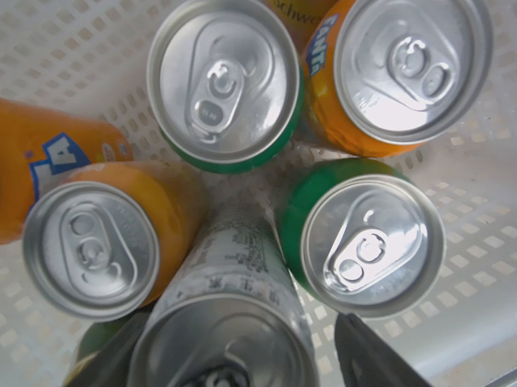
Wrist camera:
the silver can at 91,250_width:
53 millimeters
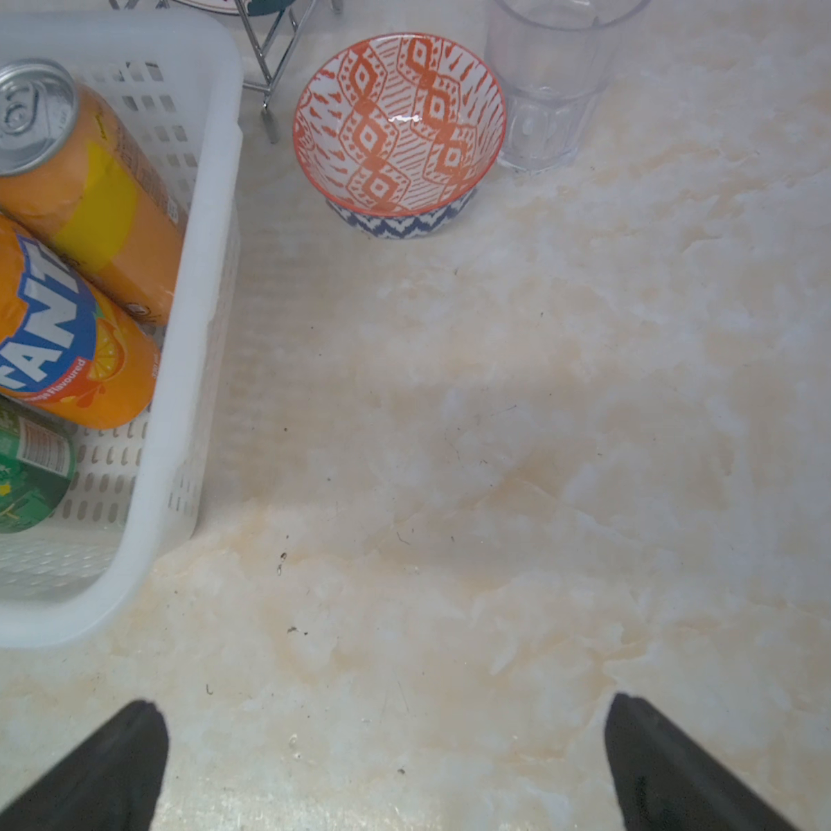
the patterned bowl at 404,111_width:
110 millimeters
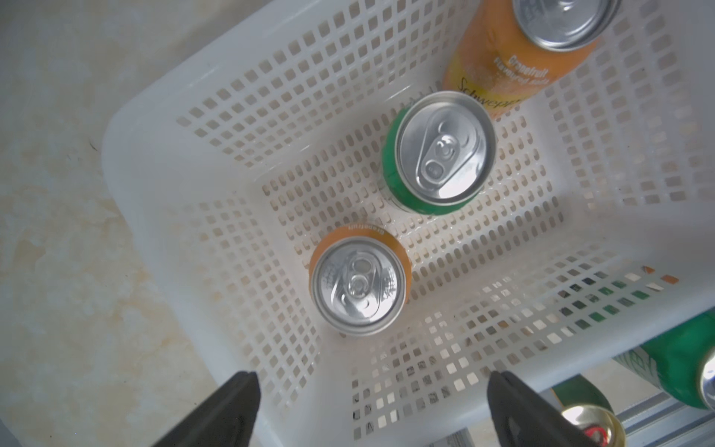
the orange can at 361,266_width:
58 millimeters
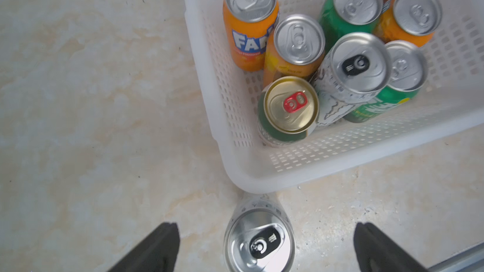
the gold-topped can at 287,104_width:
58 millimeters
